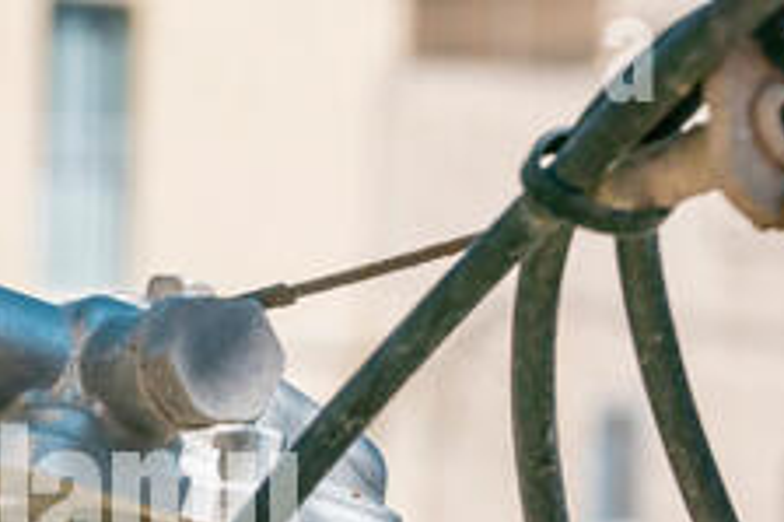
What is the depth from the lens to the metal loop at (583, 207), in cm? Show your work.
Opposite edges: (540, 137), (651, 232)
Real span across the view ~ 3.0 cm
Span in the image = sqrt((651 - 540)**2 + (232 - 137)**2) = 146 px
Focal length ~ 4420 px
Distance = focal length * real span / span in the image = 4420 * 3.0 / 146 = 90.8 cm
